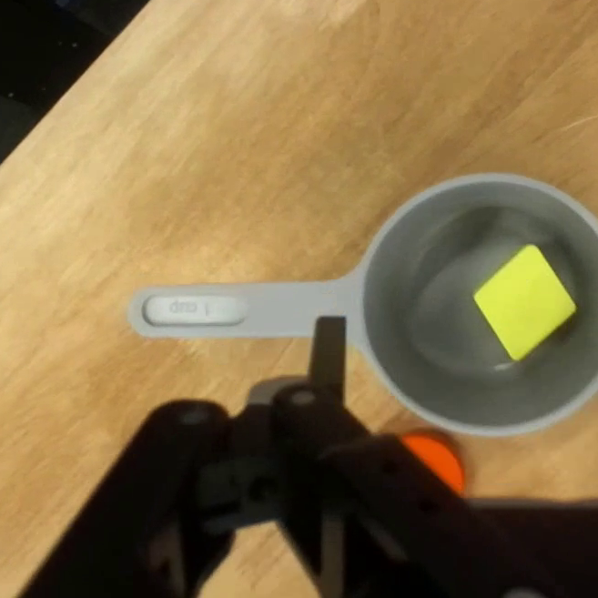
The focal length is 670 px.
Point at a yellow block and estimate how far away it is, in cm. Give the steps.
Pixel: (522, 300)
Edge pixels: (493, 328), (555, 274)
Size in the image = sqrt((555 - 493)^2 + (328 - 274)^2) = 82 px
Physical size ≈ 2.9 cm
Depth = focal length * physical size / size in the image = 670 * 2.9 / 82 = 23.7 cm
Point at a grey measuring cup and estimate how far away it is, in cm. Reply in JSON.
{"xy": [482, 393], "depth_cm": 24.5}
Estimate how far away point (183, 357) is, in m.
0.297
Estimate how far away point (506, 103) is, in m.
0.269
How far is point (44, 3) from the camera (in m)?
0.532
